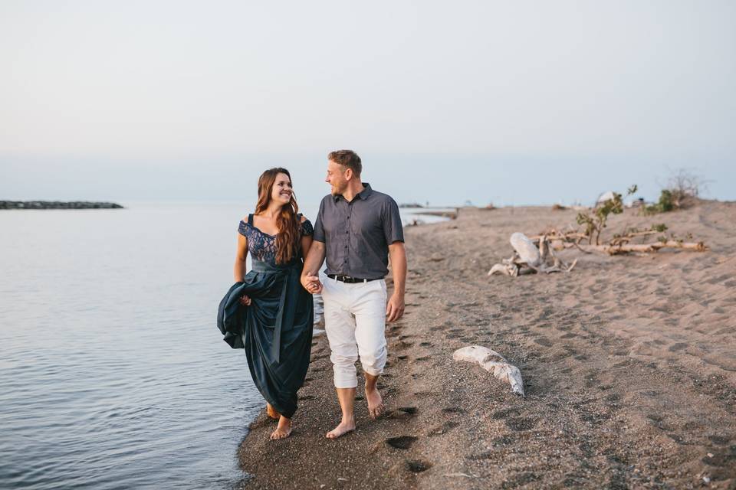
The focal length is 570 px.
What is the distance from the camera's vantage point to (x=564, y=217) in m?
29.7

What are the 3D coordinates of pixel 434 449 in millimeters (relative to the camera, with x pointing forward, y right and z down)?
(4086, 474, 1459)

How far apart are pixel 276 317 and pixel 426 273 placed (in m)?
9.33

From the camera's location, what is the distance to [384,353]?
4492mm

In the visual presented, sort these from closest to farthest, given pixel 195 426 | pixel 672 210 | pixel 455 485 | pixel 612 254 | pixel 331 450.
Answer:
pixel 455 485 < pixel 331 450 < pixel 195 426 < pixel 612 254 < pixel 672 210

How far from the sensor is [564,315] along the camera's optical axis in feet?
26.1

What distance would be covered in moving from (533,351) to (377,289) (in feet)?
8.83

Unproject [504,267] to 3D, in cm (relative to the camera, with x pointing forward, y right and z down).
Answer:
(1229, 292, 49)

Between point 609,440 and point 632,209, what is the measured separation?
84.9ft

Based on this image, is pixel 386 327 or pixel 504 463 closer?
pixel 504 463

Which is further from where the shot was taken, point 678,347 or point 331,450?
point 678,347

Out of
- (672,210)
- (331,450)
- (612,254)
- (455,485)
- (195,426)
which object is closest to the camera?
(455,485)

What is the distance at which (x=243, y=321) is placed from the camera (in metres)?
4.57

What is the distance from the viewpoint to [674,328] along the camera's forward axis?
6680 mm

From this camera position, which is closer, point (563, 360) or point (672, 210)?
point (563, 360)

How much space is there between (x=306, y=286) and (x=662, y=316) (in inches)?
208

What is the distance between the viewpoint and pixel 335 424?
4883 mm

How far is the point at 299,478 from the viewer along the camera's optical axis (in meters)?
3.96

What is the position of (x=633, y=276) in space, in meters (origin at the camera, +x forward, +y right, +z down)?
(10.14, 4.71, 0.56)

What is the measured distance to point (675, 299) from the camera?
809 cm

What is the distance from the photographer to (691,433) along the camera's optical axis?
3.83 meters

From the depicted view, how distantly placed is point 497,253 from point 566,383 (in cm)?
1137

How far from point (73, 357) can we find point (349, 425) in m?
5.76
